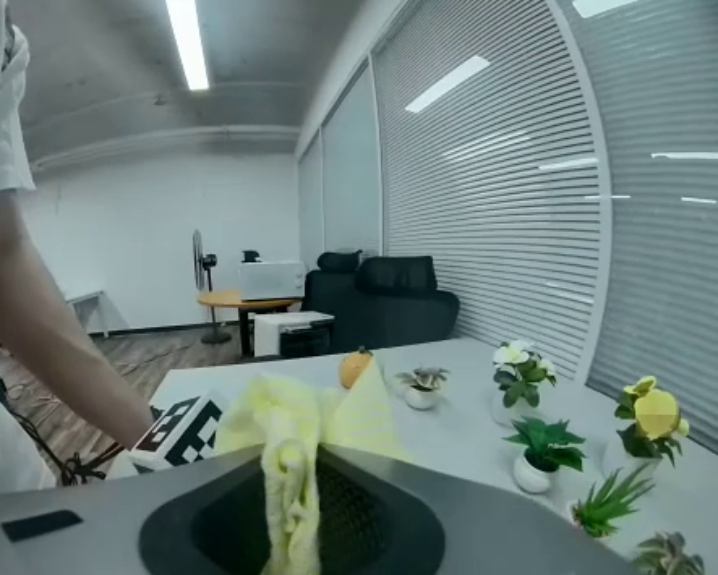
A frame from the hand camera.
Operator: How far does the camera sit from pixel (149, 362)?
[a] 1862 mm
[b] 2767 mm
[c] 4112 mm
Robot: a
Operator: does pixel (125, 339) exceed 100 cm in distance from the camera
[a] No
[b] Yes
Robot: b
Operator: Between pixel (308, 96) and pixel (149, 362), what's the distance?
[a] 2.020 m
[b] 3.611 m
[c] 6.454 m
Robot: b
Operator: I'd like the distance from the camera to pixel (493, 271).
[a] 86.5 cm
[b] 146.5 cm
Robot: a
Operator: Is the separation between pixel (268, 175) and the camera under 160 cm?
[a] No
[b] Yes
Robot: a
